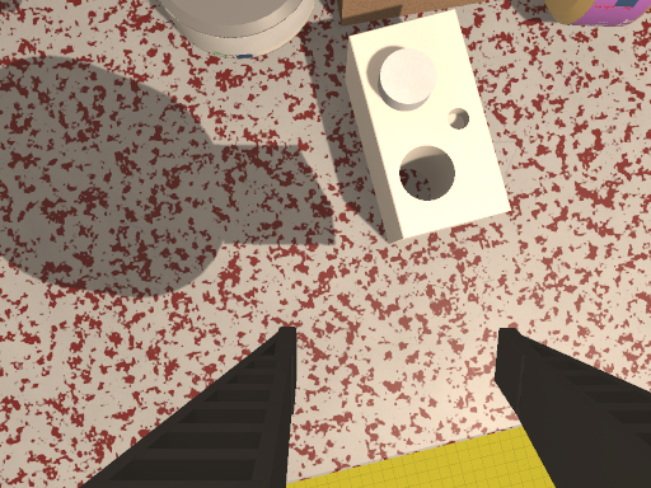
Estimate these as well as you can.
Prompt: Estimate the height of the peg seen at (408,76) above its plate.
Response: 0.011 m

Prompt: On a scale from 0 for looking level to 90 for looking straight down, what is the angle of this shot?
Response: 87°

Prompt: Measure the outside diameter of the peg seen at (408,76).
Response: 0.024 m

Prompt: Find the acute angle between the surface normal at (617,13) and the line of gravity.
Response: 87°

